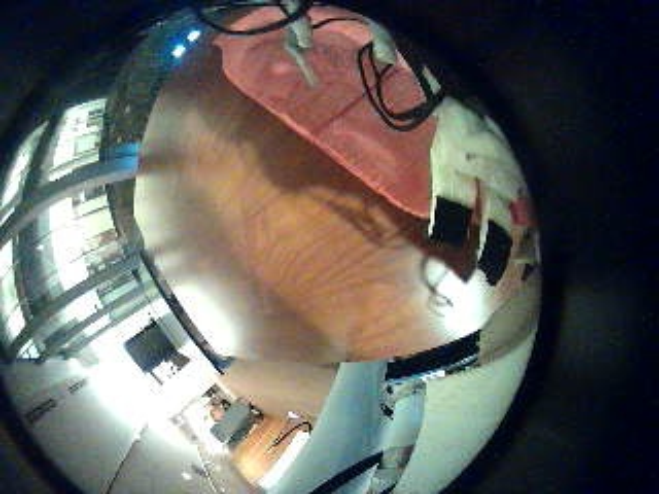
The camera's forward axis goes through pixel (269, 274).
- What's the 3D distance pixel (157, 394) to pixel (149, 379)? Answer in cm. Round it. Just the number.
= 66
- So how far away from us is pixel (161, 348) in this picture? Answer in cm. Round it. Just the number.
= 382
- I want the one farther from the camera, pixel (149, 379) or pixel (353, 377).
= pixel (149, 379)
